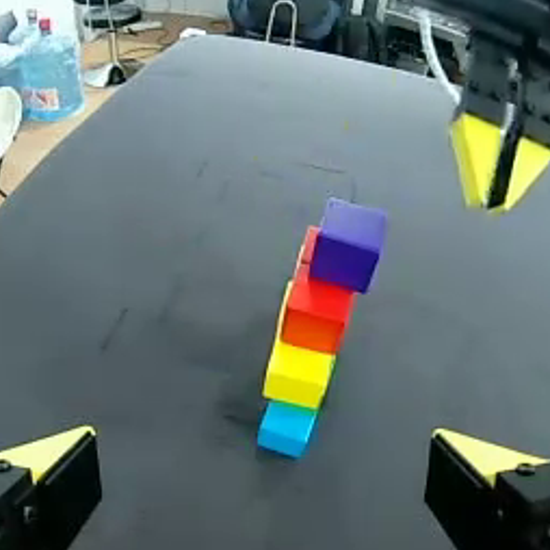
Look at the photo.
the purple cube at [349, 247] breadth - 1.2 in.
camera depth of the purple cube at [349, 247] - 8.0 in.
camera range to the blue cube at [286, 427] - 10.4 in.
